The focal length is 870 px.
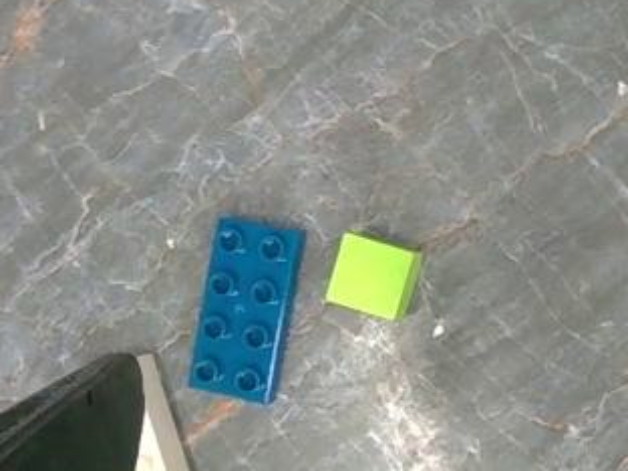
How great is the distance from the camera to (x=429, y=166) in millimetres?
312

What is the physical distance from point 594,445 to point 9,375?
0.225 meters

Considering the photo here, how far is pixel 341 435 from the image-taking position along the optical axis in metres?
0.316

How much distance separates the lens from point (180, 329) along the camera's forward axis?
33.4 centimetres

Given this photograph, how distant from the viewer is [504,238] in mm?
304

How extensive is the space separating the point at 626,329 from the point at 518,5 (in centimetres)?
12.1

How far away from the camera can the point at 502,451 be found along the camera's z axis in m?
0.301

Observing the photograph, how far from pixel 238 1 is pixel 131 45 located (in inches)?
1.79

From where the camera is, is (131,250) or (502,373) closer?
(502,373)

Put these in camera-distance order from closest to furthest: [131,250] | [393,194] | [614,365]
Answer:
[614,365], [393,194], [131,250]

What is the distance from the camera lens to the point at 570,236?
0.298 meters

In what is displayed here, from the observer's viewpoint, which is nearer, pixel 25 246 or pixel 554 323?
pixel 554 323

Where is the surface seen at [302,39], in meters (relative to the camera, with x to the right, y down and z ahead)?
(-0.003, -0.072, 0.326)

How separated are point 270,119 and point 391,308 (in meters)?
0.089

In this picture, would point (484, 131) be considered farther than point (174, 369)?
No

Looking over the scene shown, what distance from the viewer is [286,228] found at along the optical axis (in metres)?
0.324

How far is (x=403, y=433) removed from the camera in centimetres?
31.0

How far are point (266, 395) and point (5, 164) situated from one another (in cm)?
14.2

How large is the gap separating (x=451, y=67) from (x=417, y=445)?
5.38 inches

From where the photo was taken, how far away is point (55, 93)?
0.352 meters

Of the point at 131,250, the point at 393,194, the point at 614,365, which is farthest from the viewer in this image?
the point at 131,250

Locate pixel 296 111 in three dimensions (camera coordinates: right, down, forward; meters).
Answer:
(-0.005, -0.046, 0.326)

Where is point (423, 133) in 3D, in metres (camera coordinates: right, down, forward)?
(0.040, -0.036, 0.313)
